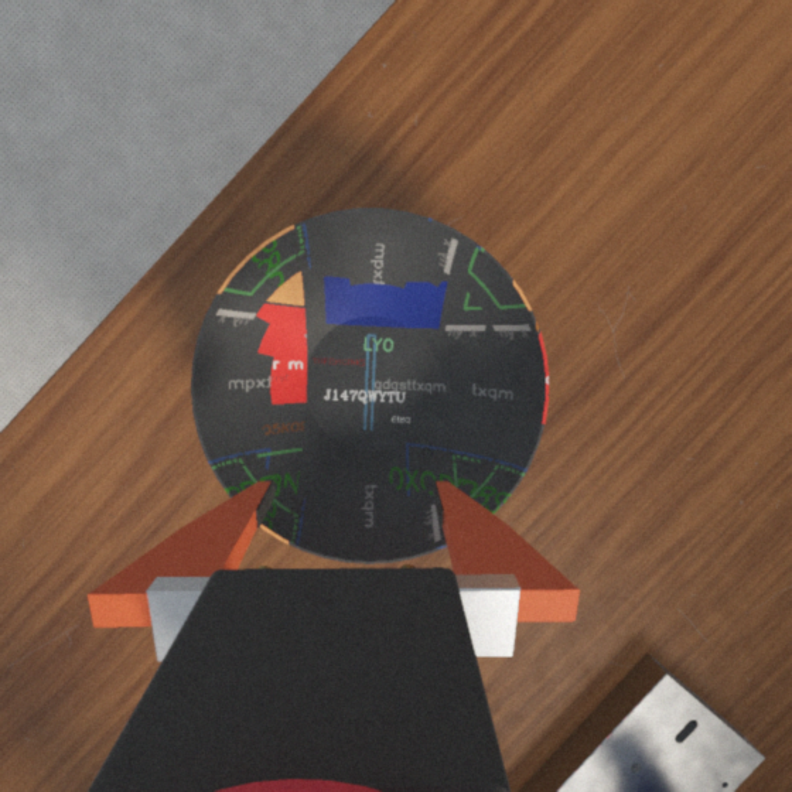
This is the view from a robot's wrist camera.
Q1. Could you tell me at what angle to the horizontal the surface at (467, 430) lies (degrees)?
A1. 46

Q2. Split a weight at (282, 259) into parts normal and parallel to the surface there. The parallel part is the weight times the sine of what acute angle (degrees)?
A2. 59

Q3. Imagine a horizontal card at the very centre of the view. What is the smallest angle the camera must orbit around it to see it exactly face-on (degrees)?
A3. 7

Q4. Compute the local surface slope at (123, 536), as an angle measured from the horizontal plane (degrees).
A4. 0

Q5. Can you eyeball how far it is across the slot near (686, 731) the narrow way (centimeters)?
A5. 0.8

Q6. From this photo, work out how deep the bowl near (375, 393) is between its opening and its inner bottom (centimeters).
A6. 5.2

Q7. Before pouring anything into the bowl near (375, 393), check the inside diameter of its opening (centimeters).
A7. 16.2

